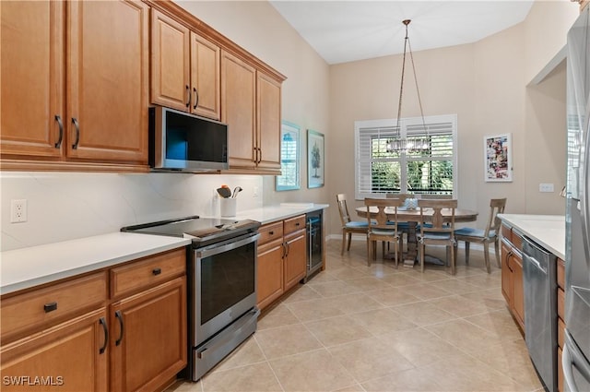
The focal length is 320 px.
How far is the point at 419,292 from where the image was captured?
3.60m

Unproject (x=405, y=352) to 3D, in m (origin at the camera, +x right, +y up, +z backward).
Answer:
(0.80, -1.14, -2.36)

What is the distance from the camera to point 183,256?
196 centimetres

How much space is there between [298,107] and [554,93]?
3624 mm

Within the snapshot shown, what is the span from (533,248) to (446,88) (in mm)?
4502

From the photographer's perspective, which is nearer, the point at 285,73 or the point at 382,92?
the point at 285,73

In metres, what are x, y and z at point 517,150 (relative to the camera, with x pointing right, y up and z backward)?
(3.47, 0.70, -5.05)

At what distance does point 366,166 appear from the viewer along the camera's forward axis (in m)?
6.41

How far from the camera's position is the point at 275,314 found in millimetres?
3018

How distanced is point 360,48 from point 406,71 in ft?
3.18

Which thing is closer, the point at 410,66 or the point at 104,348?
the point at 104,348

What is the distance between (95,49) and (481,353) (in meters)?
3.14

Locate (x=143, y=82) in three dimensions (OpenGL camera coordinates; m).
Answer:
(-0.94, 0.71, -2.01)

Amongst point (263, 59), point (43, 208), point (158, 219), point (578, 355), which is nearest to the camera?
point (578, 355)

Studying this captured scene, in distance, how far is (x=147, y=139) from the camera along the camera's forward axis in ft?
6.72

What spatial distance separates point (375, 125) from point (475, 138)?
173cm

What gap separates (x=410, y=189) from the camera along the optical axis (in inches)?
238

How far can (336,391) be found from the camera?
6.36 feet

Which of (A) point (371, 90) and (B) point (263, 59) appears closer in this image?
(B) point (263, 59)

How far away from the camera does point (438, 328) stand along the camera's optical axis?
2740 mm

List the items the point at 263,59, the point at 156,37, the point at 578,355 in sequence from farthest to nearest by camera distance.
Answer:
the point at 263,59
the point at 156,37
the point at 578,355

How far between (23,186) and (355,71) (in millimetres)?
5917

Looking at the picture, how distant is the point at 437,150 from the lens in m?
5.86
